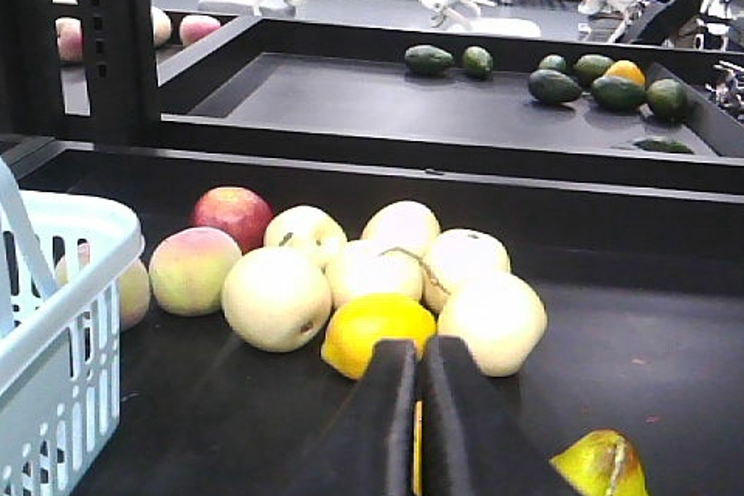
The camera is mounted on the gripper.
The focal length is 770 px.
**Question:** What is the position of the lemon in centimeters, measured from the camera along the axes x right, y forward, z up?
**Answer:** (-2.9, 57.5, -8.5)

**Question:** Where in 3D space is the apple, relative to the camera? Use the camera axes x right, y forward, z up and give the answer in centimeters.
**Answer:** (-10.7, 59.0, -6.6)

